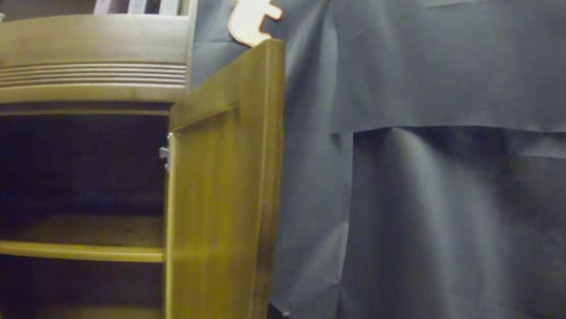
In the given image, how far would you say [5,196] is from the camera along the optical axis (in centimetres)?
53.4

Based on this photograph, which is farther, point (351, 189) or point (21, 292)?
point (351, 189)

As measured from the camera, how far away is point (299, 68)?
3.890 ft

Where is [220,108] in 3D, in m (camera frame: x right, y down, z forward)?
(-0.040, -0.039, 0.213)

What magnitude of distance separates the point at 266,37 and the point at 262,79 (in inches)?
42.89

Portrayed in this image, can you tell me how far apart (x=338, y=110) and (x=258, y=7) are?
54.1 centimetres

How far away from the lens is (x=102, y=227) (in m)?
0.492

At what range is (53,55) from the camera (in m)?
0.343

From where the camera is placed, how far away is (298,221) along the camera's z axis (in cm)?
112.9

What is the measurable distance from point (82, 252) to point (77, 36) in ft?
1.133

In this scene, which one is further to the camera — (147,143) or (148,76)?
(147,143)

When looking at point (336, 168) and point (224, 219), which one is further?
point (336, 168)

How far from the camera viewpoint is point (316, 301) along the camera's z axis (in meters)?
1.084

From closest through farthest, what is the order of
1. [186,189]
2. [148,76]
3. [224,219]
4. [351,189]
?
[224,219], [186,189], [148,76], [351,189]

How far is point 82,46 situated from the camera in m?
0.360

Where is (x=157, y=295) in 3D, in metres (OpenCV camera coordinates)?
(-0.302, 0.380, 0.696)

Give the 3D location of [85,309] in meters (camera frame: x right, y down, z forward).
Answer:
(-0.451, 0.392, 0.579)

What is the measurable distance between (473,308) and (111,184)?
2.727ft

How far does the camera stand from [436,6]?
2.370 feet

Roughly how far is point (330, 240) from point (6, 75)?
1087 millimetres

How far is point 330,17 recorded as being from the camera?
1288 mm

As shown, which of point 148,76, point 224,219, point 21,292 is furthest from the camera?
point 21,292

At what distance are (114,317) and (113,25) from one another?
2.219ft
